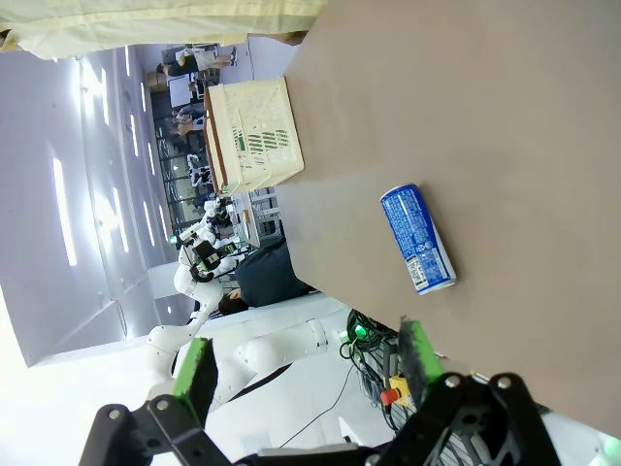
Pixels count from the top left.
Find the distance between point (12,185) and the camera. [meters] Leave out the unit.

1.818

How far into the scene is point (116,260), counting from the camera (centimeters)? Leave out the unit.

382.0

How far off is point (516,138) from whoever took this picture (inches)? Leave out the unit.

10.9

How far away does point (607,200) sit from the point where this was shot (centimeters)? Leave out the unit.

19.8

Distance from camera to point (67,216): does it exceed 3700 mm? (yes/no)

no

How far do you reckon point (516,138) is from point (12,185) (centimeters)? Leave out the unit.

279.4

